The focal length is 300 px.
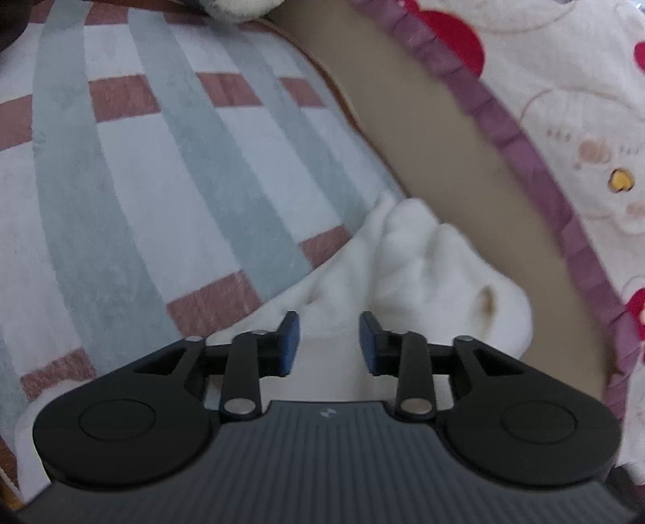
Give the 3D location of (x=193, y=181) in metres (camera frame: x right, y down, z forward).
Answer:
(-0.120, -0.071, 0.241)

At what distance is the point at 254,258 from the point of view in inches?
9.89

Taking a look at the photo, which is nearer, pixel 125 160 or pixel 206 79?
pixel 125 160

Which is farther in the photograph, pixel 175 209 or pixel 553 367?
pixel 553 367

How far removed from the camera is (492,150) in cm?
36.1

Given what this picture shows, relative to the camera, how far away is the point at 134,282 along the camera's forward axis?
178 mm

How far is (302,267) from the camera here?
0.281 metres

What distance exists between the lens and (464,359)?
8.4cm

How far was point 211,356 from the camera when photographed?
0.301ft

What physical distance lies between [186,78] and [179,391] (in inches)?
14.51

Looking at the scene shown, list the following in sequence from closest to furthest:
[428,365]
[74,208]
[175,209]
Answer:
[428,365], [74,208], [175,209]

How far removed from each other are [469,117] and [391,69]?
0.152 metres

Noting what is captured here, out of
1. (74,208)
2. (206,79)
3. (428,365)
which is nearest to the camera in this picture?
(428,365)

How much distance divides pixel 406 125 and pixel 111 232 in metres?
0.430

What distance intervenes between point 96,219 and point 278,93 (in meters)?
0.331

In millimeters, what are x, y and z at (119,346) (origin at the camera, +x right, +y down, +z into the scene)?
(-135, 54, 154)

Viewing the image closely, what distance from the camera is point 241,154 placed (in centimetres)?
29.3

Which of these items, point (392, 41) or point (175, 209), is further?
point (392, 41)

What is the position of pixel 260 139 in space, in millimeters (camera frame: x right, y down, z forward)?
(-79, -143, 323)

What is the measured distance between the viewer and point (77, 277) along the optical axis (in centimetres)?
14.9

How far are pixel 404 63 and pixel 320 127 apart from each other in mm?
177

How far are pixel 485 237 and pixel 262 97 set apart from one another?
0.383 metres

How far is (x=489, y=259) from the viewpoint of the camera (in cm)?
41.4
